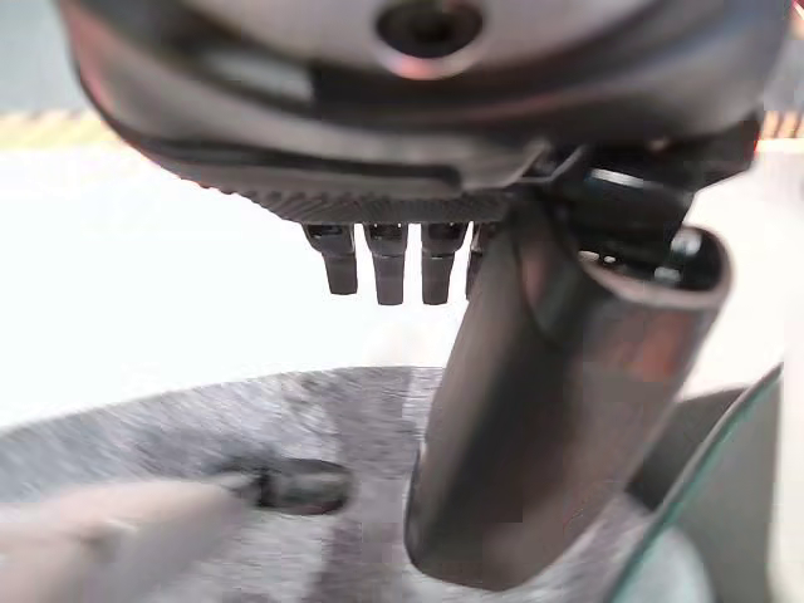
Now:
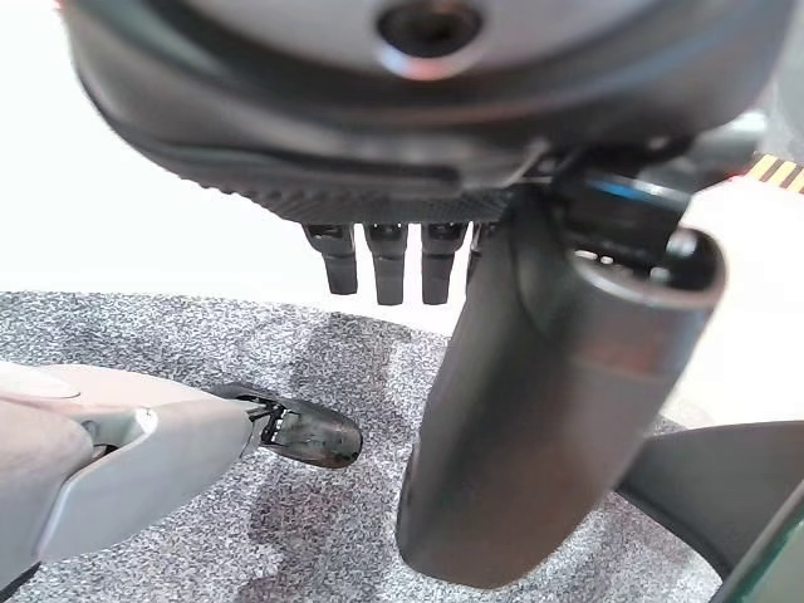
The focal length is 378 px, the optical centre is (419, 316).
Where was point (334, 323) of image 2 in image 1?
[311, 381]
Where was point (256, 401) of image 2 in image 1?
[248, 470]
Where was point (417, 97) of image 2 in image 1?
on the gripper
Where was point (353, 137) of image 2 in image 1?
on the gripper
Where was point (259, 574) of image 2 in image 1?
out of view
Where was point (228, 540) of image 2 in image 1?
out of view
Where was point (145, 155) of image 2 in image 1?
on the gripper
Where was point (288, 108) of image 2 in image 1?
on the gripper
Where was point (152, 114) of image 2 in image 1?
on the gripper
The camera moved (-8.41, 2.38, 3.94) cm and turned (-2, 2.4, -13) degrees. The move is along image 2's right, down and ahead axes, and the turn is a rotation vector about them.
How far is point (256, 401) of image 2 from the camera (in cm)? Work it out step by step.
In image 1: (248, 470)
Lens distortion: small
Corrected for the turn = (248, 470) rotated by (2, -2.4, 13) degrees = (201, 414)
Disparity in x = 201 − 256 = -55 px
Pixels from centre = 201 − 419 = -218 px
Depth = (focal length × move right − pixels from centre × move ahead) ÷ disparity = (378 × (-8.41) − (-218) × 3.94) ÷ (-55) = (-3178.98 − (-858.92)) ÷ (-55) = -2320.06 ÷ (-55) = 42.2 cm
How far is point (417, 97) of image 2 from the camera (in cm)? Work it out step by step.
In image 1: it moves with the camera, so can't triangulate
Depth by eye ≈ 4.6 cm
